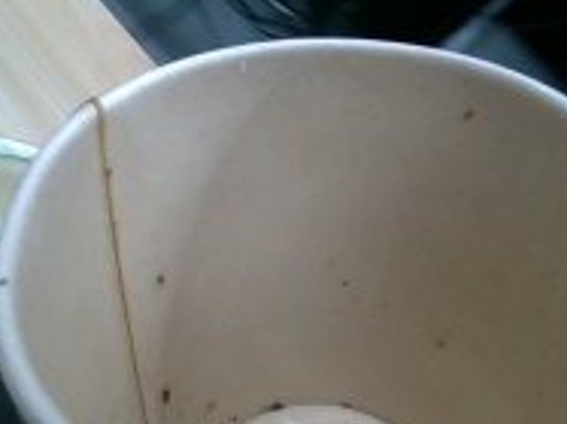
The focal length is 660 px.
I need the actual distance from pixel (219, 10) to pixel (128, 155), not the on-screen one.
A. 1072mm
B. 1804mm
B
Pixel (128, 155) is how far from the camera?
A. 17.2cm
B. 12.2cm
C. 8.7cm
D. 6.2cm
C
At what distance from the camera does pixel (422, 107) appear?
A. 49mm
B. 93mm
B
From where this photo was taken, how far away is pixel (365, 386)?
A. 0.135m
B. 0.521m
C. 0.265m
A
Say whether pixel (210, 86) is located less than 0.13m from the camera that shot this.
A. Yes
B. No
A
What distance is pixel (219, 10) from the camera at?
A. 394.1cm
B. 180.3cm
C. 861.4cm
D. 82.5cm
B
